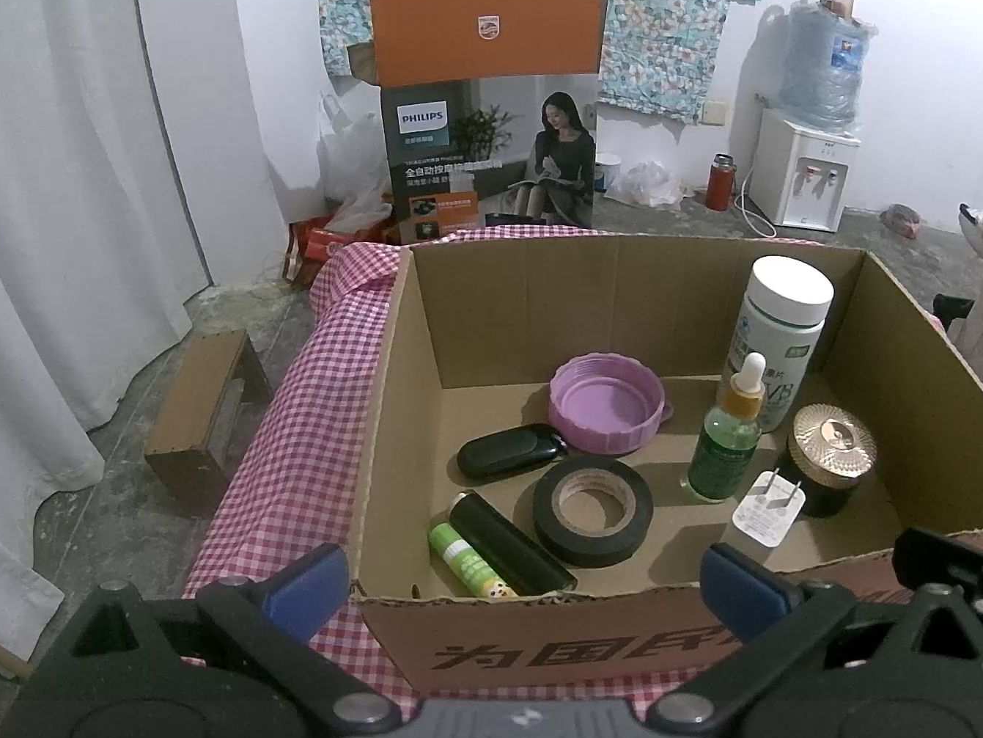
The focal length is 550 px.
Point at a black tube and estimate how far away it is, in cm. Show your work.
Location: (507, 543)
Opposite edges: (493, 568), (524, 533)
Apparent size = √((524 − 493)² + (568 − 533)²) = 47 px
Actual size ≈ 2.5 cm
Distance = focal length × actual size / apparent size = 550 × 2.5 / 47 = 29.3 cm
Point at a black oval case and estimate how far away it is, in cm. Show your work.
Location: (514, 451)
Opposite edges: (457, 467), (561, 438)
Apparent size = √((561 − 457)² + (467 − 438)²) = 108 px
Actual size ≈ 6.5 cm
Distance = focal length × actual size / apparent size = 550 × 6.5 / 108 = 33.1 cm
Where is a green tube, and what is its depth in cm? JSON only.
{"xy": [465, 557], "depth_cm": 27.9}
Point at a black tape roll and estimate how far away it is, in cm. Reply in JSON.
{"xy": [591, 511], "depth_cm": 30.8}
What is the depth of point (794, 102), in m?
1.364
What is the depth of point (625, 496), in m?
0.305
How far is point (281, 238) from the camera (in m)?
1.291
